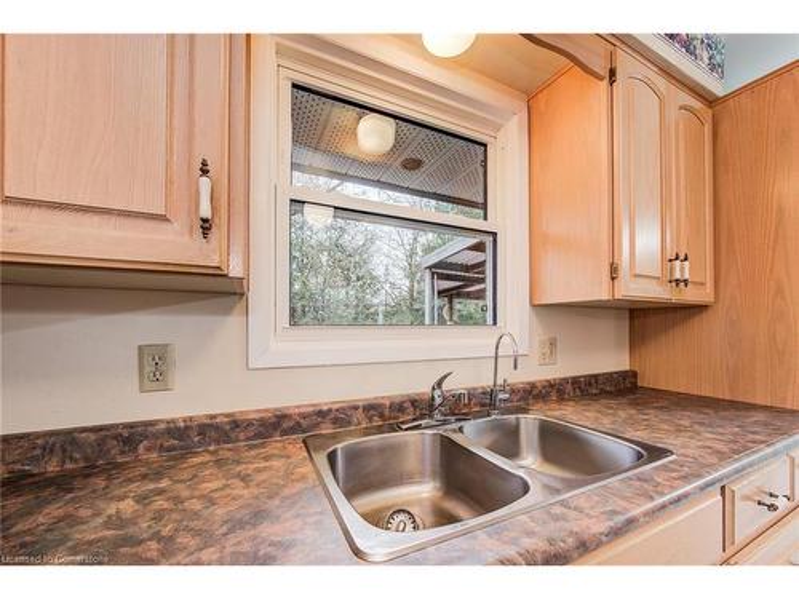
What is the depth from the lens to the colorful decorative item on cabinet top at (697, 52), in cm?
139.6
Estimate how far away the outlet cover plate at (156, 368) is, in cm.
87.0
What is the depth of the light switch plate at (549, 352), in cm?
149.3
